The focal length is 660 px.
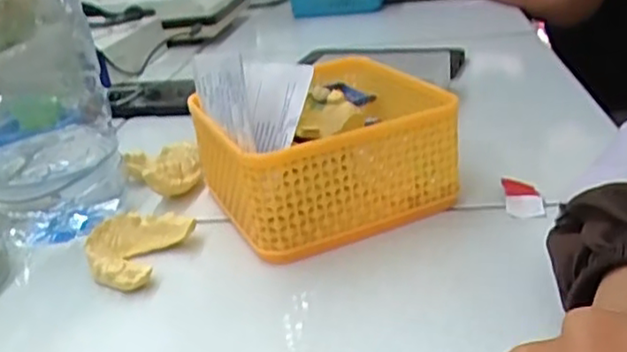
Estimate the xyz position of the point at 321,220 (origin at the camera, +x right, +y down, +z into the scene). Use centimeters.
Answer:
(0.4, 2.4, 34.9)

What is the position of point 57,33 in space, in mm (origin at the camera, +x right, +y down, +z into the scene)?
(-149, -83, 386)

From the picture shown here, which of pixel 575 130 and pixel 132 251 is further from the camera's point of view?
pixel 575 130

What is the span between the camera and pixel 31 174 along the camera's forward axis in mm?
418

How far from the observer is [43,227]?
420 mm

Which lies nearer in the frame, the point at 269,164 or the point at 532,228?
the point at 269,164

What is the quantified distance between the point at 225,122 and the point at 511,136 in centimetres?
82.1

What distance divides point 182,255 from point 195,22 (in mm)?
474

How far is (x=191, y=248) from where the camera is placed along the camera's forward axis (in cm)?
38.0

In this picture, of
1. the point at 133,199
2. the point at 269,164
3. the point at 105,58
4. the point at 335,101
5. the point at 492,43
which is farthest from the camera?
the point at 492,43

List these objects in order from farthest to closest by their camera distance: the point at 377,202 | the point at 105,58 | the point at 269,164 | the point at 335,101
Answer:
the point at 105,58 → the point at 335,101 → the point at 377,202 → the point at 269,164

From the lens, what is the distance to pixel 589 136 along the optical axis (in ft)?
3.49

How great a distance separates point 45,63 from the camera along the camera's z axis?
0.40 m

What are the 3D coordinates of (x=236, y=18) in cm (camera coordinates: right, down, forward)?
(-11.3, -23.1, 96.4)

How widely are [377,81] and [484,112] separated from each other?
2.002ft

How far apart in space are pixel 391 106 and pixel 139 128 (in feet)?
0.86

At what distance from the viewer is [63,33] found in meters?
0.39

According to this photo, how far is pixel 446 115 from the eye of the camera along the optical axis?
36.0 cm

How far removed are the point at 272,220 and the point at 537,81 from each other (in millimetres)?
685

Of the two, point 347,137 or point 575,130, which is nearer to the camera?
point 347,137

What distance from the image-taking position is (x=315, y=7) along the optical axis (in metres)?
0.87

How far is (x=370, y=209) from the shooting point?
359 millimetres
